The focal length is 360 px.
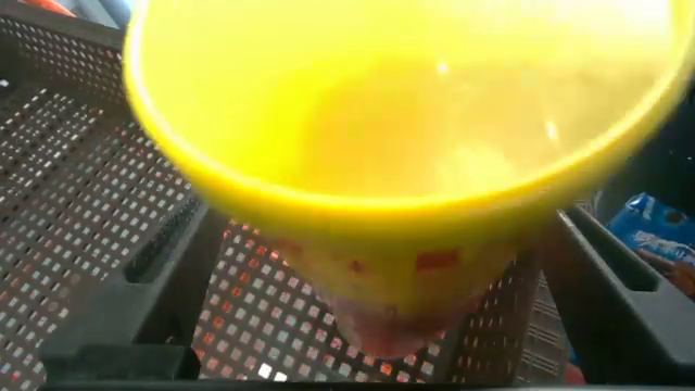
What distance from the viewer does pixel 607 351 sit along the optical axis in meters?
0.080

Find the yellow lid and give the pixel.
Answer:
(402, 109)
